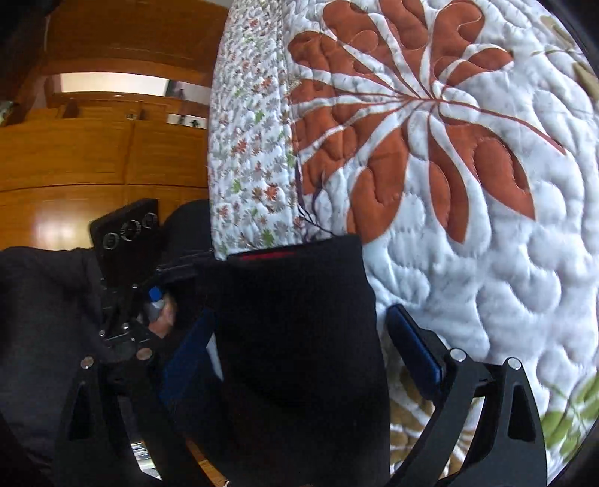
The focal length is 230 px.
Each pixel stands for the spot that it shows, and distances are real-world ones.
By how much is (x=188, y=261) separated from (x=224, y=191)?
0.297ft

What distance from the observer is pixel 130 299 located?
16.7 centimetres

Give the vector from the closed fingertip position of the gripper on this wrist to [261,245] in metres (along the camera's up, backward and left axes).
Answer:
(0.036, -0.073, 0.037)

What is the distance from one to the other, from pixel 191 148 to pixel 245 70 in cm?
98.0

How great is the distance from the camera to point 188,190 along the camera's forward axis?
994 millimetres

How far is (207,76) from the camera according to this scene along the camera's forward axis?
1.73 meters

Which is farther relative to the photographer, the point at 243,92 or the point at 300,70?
the point at 243,92

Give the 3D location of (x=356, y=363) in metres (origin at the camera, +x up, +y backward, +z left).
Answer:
(-0.069, -0.119, -0.032)

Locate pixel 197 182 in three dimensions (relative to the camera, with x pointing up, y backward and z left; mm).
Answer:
(309, -1025, 515)

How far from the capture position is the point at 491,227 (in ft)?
0.26

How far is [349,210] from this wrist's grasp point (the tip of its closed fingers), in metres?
0.06

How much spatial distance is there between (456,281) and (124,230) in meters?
0.25

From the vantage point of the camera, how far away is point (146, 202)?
181 millimetres

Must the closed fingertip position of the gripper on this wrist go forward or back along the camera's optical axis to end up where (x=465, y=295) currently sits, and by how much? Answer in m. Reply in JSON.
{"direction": "back", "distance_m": 0.040}

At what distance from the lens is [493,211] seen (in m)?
0.08

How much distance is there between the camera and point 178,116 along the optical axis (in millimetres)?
1060

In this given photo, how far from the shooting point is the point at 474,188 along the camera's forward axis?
82 millimetres

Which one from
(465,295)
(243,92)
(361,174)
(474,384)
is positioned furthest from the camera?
(243,92)

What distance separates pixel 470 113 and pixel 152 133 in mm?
1207

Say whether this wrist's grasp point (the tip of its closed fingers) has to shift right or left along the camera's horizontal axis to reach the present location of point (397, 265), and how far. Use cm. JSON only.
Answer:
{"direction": "right", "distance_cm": 5.1}

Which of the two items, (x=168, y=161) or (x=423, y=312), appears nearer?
(x=423, y=312)

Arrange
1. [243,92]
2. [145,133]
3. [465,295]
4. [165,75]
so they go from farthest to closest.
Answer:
[165,75] → [145,133] → [243,92] → [465,295]

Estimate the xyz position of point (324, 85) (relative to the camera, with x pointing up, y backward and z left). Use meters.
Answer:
(0.117, -0.138, -0.017)

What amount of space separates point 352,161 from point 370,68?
6.7 centimetres

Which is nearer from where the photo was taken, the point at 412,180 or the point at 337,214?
the point at 412,180

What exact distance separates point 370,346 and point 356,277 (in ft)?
0.14

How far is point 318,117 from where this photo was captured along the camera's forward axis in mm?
146
